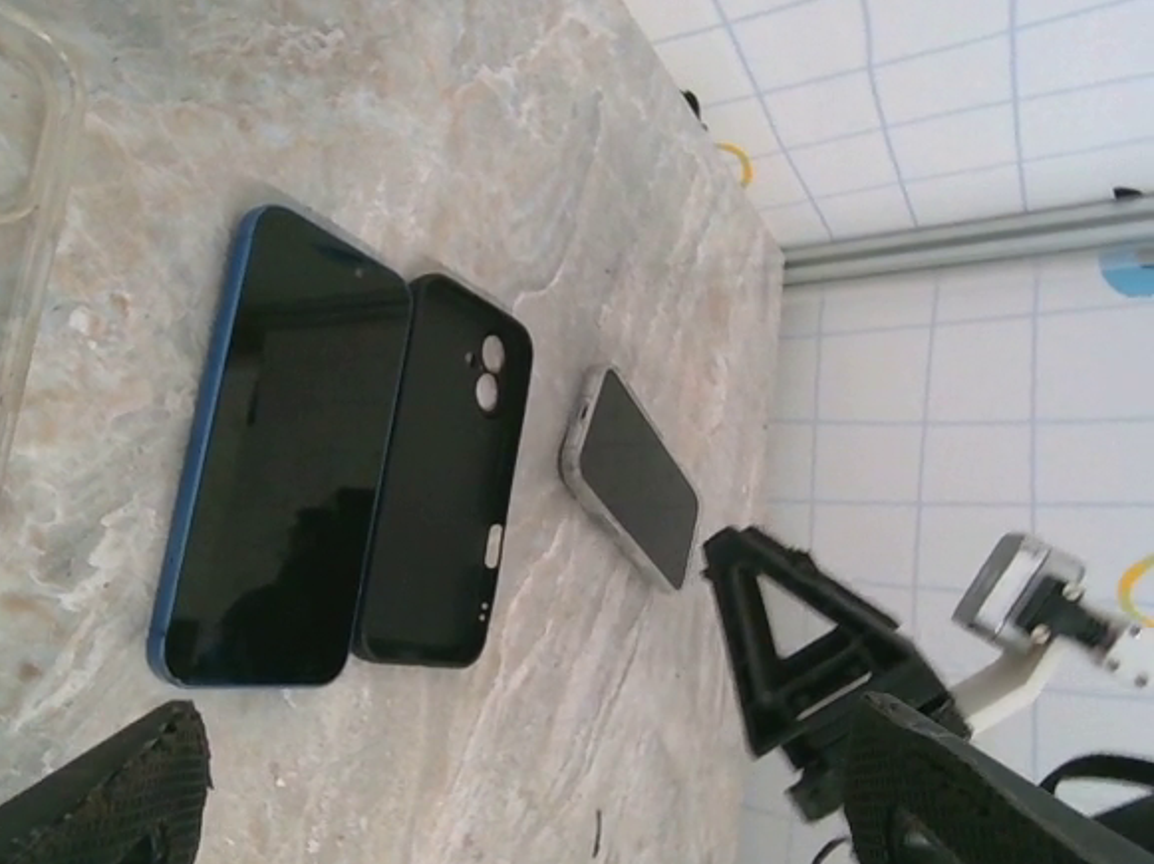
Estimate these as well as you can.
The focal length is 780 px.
**Question:** Is the strip of image to the left of the blue phone wider than the strip to its right?
A: no
B: yes
**Answer:** A

**Question:** Which side of the blue phone would you tap to send it toward the middle of the picture, right or left?
A: right
B: left
**Answer:** B

